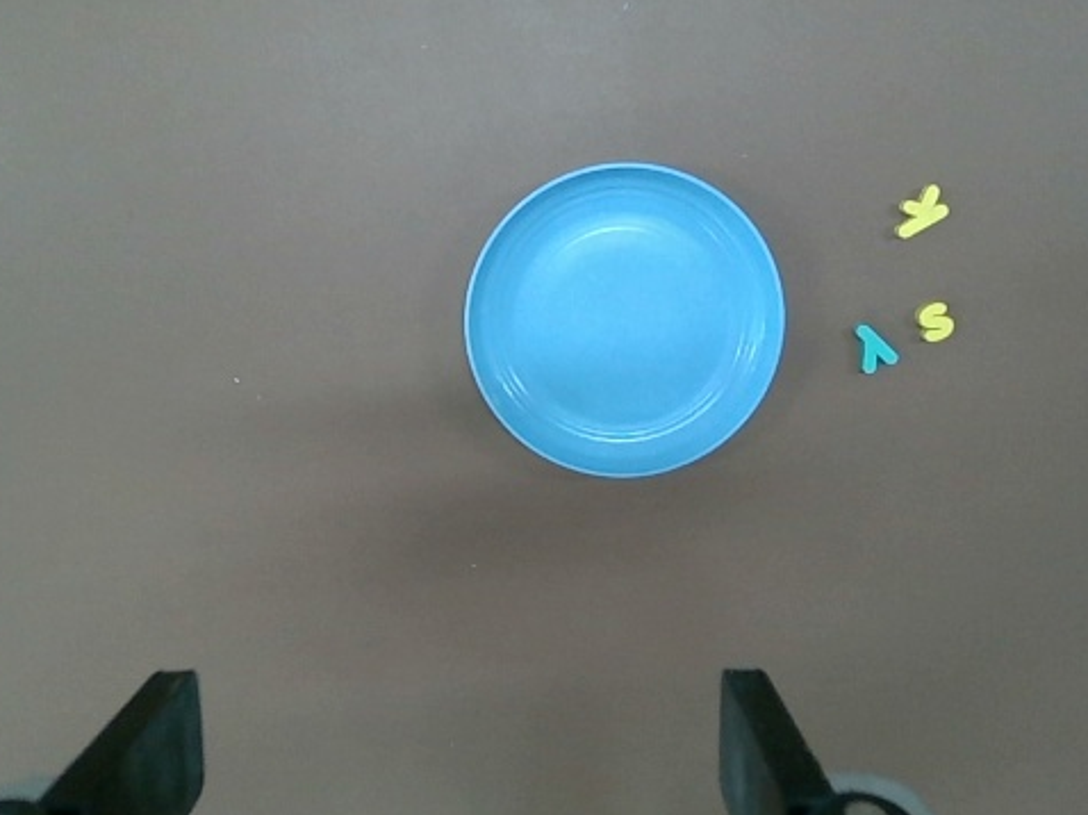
Width-wise, the blue plate @ x=627, y=301 comes in at 19.7 cm.
The distance from the camera to the blue plate @ x=627, y=301 is 56.3 cm.
